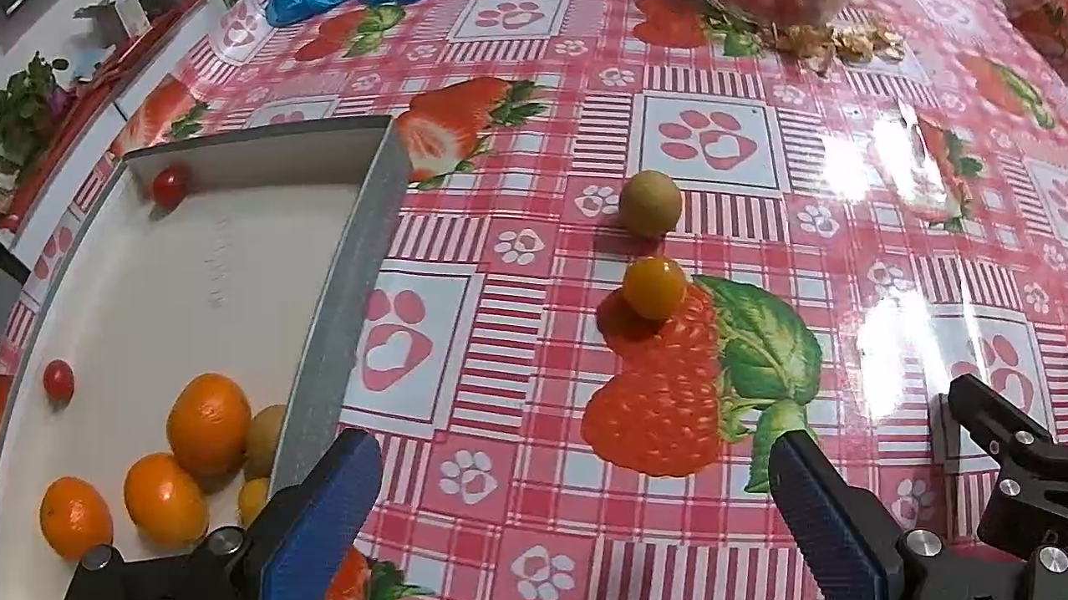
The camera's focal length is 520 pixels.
To slide the shallow white rectangular tray seen at (x=193, y=304) to the nearest side edge of the photo, which way should it move, left or right?
left

Would you need to subtract from the shallow white rectangular tray seen at (x=193, y=304)'s x-coordinate to reach the centre's x?
no

